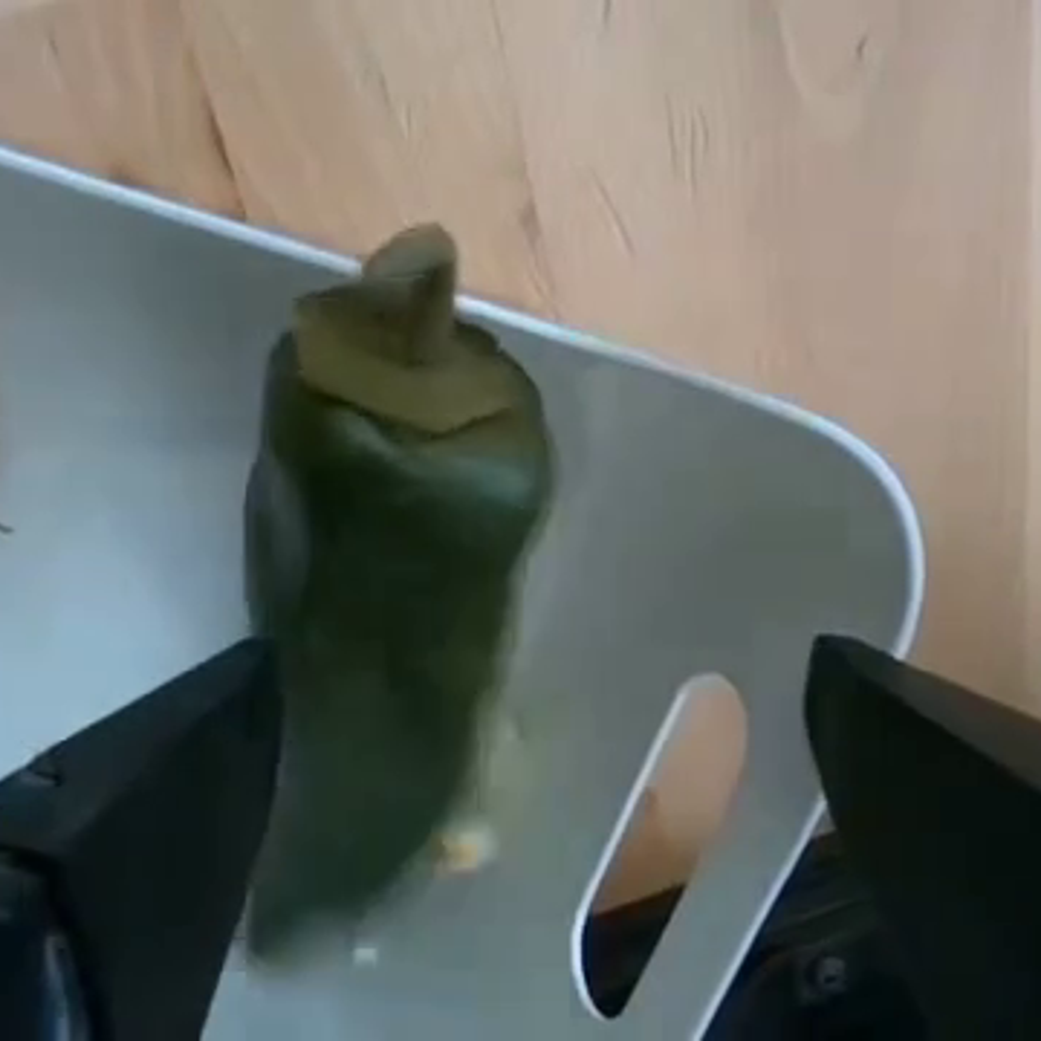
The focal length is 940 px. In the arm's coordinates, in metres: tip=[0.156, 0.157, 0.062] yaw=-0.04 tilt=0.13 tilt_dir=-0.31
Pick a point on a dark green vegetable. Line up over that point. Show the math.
Dark green vegetable: at (403, 475)
Spot straight below the gripper: (485, 473)
Error right in the picture ≈ -0.018 m
Error up in the picture ≈ 0.027 m
Picture right, in the arm's axes = (cos(yaw), sin(yaw)) = (cos(-0.04), sin(-0.04)) = (0.999, -0.040)
Picture up, in the arm's axes = (-sin(yaw), cos(yaw)) = (0.040, 0.999)
Move = error right × picture right + error up × picture up = -0.018 × (0.999, -0.040) + 0.027 × (0.040, 0.999) = (-0.017, 0.028) m
Target = tip + move = (0.156, 0.157) + (-0.017, 0.028) = (0.139, 0.185) m
Length of the move = √((-0.017)² + 0.028²) = 0.033 m
Lined up to begin with (within 0.02 m)? 0.033 ≥ 0.02, so no
